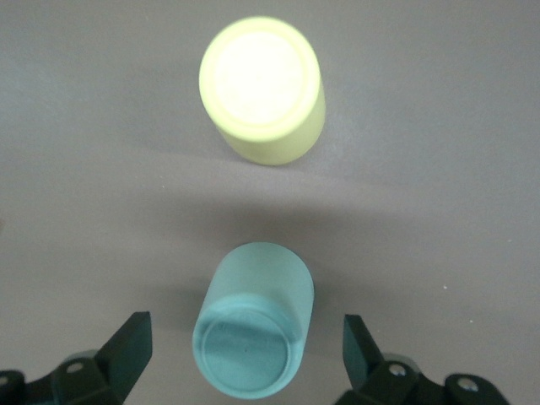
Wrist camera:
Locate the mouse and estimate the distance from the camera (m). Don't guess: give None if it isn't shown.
None
Is there a yellow cup in view?
yes
Give the pixel coordinates of a mint cup. Don't guess: give None if it isn't shown.
column 262, row 288
